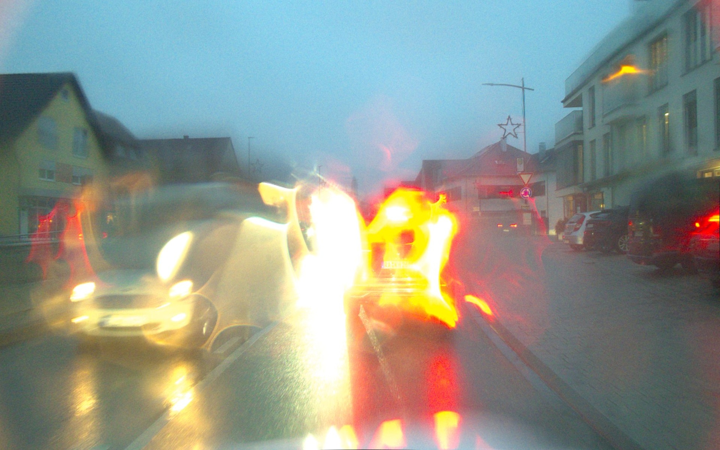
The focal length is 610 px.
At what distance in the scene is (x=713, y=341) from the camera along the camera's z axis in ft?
23.7

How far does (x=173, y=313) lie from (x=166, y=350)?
453 mm

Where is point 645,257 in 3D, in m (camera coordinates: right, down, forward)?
(6.29, 0.78, 13.61)

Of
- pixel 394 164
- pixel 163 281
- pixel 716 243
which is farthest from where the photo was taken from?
pixel 716 243

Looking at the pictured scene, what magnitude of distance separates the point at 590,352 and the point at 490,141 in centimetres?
2686

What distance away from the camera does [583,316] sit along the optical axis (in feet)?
30.8

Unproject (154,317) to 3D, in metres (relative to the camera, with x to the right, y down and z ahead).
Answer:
(-2.76, 1.20, 7.89)

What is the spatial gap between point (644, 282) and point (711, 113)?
510 inches

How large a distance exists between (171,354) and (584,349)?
5137 mm

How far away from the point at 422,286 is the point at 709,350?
3.73 metres

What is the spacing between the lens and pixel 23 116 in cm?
4254

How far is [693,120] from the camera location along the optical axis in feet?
80.3

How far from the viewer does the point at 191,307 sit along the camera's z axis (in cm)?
802

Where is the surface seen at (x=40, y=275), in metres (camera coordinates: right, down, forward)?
(-5.63, 0.89, 10.48)

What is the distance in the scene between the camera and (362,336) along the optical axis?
825 centimetres

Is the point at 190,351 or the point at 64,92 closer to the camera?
the point at 190,351

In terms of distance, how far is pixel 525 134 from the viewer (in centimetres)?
3249

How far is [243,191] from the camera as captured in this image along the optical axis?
4873cm

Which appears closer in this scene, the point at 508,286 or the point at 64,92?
the point at 508,286

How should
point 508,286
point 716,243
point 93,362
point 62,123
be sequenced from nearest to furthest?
point 93,362, point 716,243, point 508,286, point 62,123

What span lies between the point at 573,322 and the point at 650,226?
5.71 m

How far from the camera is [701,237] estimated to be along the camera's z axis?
33.1ft

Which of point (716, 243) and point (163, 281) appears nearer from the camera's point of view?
point (163, 281)
